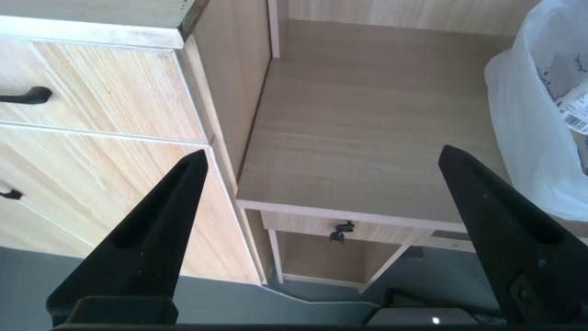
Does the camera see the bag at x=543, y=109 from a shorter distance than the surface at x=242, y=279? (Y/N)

Y

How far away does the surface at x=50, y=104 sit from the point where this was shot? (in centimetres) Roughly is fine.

33cm

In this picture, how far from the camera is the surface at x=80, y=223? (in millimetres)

690mm

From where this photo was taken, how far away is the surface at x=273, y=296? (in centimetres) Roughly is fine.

103cm

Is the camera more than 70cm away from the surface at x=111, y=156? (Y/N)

N

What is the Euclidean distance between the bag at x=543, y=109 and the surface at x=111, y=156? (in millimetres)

573mm

